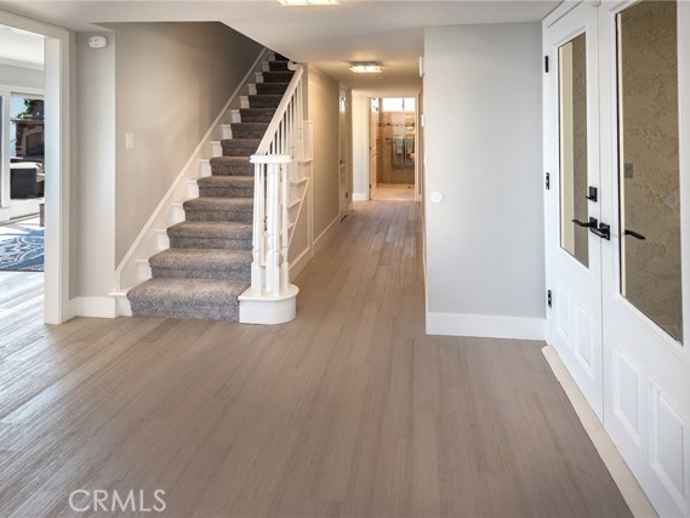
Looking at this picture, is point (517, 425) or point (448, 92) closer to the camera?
point (517, 425)

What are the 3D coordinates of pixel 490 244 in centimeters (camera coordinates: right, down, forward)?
(100, -10, 409)

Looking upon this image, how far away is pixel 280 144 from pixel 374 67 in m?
1.70

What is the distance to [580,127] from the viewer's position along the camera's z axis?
10.2 feet

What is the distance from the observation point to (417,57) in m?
5.79

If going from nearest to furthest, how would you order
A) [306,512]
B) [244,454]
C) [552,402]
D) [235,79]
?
1. [306,512]
2. [244,454]
3. [552,402]
4. [235,79]

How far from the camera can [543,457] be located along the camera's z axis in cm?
246

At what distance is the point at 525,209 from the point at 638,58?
5.98 ft

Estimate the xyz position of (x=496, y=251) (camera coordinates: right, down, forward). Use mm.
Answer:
(1039, -50, 4088)

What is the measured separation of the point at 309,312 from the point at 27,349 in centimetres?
202

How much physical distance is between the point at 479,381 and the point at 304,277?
2.98 meters

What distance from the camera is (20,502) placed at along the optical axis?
6.83 feet

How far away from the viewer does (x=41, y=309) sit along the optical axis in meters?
4.66

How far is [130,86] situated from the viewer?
459 centimetres

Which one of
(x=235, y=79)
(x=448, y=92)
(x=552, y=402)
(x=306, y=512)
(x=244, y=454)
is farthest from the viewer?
(x=235, y=79)

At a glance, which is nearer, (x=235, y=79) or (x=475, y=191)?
(x=475, y=191)

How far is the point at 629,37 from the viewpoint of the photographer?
234 cm

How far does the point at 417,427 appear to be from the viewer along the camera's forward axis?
2740 mm

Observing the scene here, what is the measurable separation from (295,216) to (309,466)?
3813 mm

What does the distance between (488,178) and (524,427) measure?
186 centimetres

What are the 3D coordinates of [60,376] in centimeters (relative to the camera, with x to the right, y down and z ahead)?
(-162, 67, 331)

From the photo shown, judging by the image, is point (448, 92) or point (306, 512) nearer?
point (306, 512)

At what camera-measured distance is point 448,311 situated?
4.20 metres
